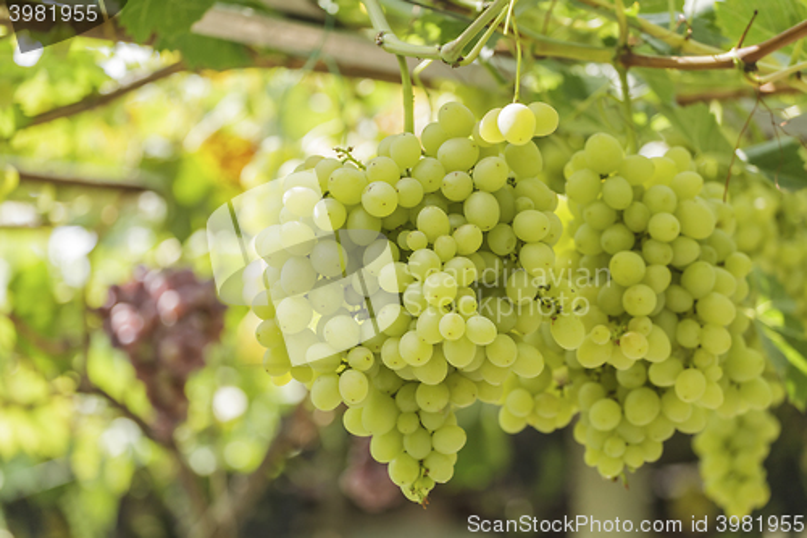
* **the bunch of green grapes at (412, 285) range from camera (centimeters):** 38
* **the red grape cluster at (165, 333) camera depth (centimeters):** 93
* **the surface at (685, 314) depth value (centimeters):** 48
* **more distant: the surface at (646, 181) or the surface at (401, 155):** surface at (646, 181)
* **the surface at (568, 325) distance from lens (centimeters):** 41
